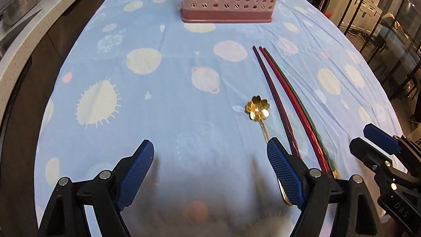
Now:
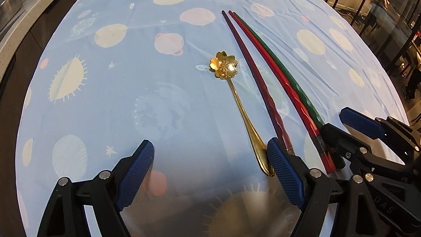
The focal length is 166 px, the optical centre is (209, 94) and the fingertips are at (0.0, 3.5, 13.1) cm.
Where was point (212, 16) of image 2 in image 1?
[244, 51]
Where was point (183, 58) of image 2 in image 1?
[219, 97]
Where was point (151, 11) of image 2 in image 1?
[183, 38]
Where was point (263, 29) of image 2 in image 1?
[289, 68]
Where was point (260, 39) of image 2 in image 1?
[287, 80]
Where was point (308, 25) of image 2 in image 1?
[327, 63]
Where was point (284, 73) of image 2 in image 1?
[305, 115]
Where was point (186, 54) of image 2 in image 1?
[222, 92]
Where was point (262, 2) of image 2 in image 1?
[287, 37]
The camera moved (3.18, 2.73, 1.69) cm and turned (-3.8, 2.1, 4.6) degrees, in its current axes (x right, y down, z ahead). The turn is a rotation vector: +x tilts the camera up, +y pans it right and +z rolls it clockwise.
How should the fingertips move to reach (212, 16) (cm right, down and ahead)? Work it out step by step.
Match in image 1: (244, 51)
Lens distortion: too large to triangulate
Depth by eye ≈ 21.3 cm
Right of the camera ≈ 0.4 cm
Down from the camera ≈ -10.9 cm
From the fingertips = (right, down, depth) - fingertips = (0.4, -10.9, 21.3) - (0.0, 3.5, 13.1) = (0.4, -14.4, 8.2) cm
Would closing now pinch that exact spot? no
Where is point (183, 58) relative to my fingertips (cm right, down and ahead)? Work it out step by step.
Match in image 1: (219, 97)
Lens distortion: small
Without the rotation = (219, 97) rotated by (3.8, -2.1, -4.6) degrees = (213, 85)
Shift in x = 213 - 183 = 30 px
Pixels from centre = 213 - 209 = 4 px
Depth = (focal length * move right - pixels from centre * move ahead) / shift = (166 * 3.18 - 4 * 1.69) / 30 = (527.88 - 6.76) / 30 = 521.12 / 30 = 17.4 cm
Right of the camera = (x - centre x) * depth / focal length = (183 - 209) * 17.4 / 166 = -2.7 cm
Down from the camera = (y - centre y) * depth / focal length = (58 - 94) * 17.4 / 166 = -3.8 cm
From the fingertips = (right, down, depth) - fingertips = (-2.7, -3.8, 17.4) - (0.0, 3.5, 13.1) = (-2.7, -7.3, 4.3) cm
Would closing now pinch that exact spot? no
